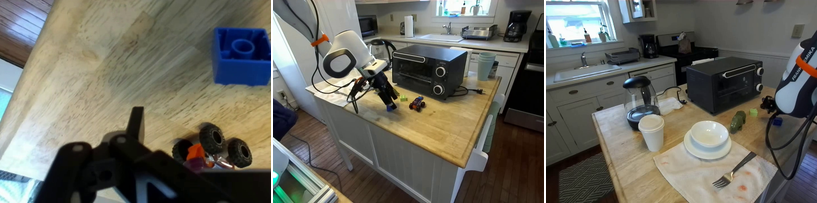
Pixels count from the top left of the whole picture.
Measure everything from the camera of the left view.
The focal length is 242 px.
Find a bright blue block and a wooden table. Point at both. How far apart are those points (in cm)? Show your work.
Bright blue block: at (242, 72), depth ~ 13.8 cm
Wooden table: at (153, 77), depth ~ 19.4 cm
Difference across the image ~ 5.4 cm
Depth difference = 19.4 - 13.8 = 5.6 cm
Total distance = sqrt(difference across the image**2 + depth difference**2) = sqrt(5.4**2 + 5.6**2) = 7.8 cm
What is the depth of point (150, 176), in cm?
8.7
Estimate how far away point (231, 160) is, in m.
0.243
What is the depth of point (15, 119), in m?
0.258
